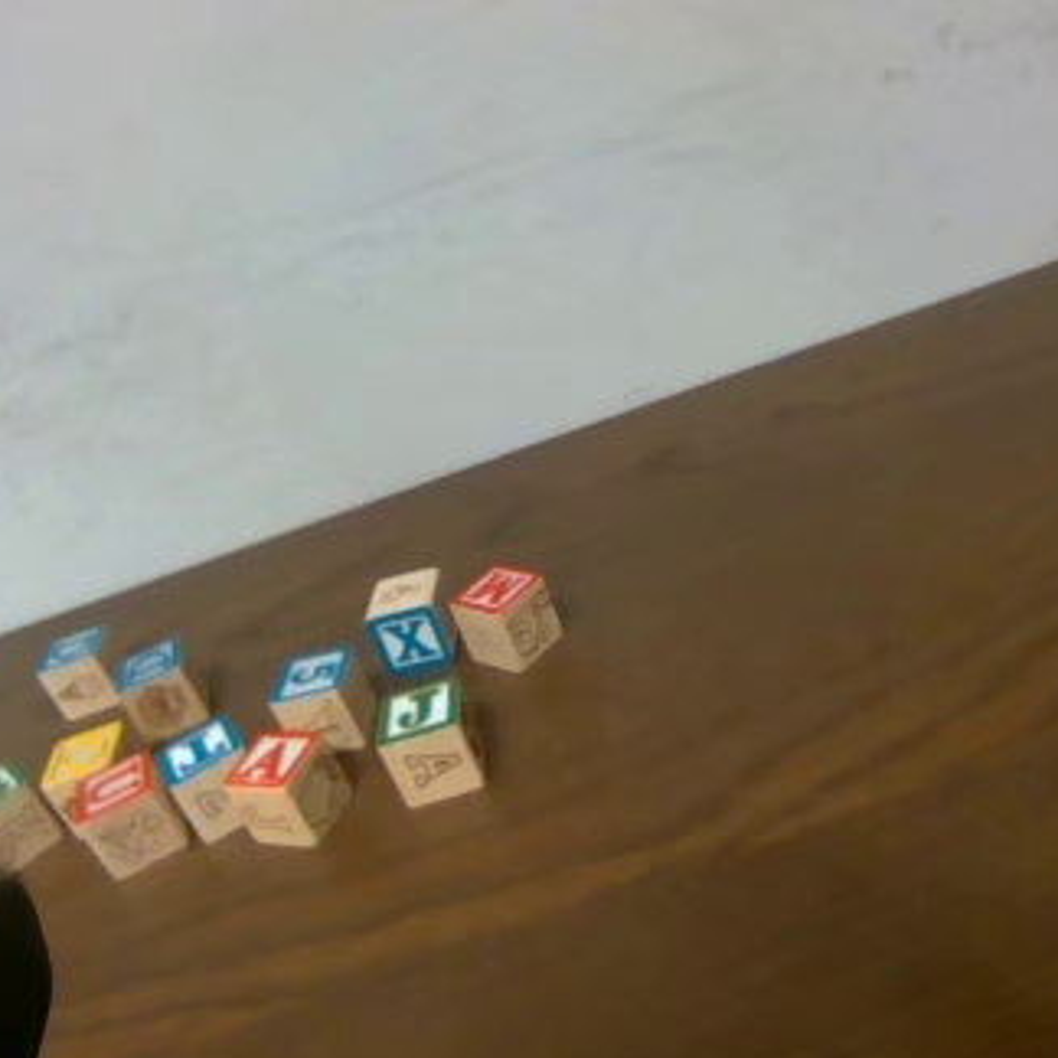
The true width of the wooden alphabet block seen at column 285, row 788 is 3.8 centimeters.
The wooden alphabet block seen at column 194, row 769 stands 3.2 centimeters high.
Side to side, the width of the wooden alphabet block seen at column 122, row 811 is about 3.2 centimeters.
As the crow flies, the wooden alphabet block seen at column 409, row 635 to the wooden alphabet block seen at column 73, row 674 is 17.5 centimeters.
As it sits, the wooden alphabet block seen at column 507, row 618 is 3.2 centimeters tall.
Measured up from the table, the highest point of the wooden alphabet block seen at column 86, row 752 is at 3.1 centimeters.
